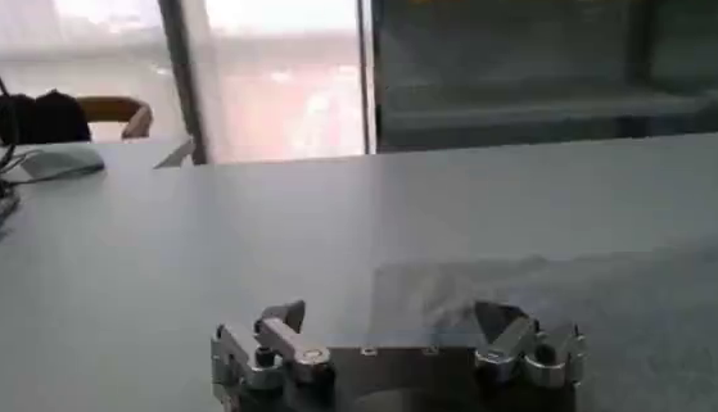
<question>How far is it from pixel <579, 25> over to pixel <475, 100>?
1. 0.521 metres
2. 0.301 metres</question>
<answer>1.</answer>
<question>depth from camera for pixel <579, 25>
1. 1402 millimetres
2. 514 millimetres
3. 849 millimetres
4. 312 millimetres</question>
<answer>1.</answer>
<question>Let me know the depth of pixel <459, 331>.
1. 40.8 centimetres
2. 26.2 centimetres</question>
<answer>2.</answer>
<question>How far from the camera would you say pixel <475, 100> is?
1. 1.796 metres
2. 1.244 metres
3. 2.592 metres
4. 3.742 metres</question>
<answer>2.</answer>
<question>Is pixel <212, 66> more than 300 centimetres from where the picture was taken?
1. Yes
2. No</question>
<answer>2.</answer>
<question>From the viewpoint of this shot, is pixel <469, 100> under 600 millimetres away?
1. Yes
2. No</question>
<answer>2.</answer>
